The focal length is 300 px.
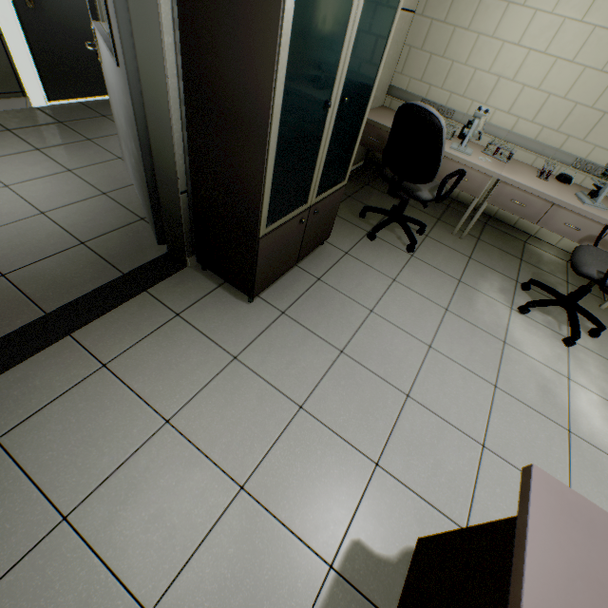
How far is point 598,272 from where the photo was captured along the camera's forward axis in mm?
2279

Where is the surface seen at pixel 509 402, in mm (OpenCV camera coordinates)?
(1399, 669, 2068)

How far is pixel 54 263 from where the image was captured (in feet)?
6.84

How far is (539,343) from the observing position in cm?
253

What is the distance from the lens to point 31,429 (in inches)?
55.8

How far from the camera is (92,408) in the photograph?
5.02ft

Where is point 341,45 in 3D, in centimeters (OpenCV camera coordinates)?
(18, -121, 142)

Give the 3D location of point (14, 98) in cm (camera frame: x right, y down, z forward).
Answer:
(-320, -228, 337)

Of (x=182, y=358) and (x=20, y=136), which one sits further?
(x=20, y=136)

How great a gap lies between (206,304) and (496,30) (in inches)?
147

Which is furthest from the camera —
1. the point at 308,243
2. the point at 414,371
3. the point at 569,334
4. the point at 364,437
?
the point at 569,334

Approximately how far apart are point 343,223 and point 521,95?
2186 mm

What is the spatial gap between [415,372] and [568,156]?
9.61 feet

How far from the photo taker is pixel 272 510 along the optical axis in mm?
1394

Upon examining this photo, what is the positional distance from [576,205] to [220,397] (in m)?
3.38

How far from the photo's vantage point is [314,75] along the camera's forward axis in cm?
138

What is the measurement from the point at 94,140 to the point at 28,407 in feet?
10.1

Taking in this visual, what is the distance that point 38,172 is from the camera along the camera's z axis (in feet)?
8.95

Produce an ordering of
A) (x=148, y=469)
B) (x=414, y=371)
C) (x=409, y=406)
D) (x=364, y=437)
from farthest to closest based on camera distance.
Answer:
(x=414, y=371) > (x=409, y=406) > (x=364, y=437) > (x=148, y=469)

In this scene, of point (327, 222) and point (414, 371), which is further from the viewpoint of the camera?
point (327, 222)

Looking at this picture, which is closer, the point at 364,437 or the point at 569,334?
the point at 364,437

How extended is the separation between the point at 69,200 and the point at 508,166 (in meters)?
4.13

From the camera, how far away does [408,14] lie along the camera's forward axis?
10.0ft
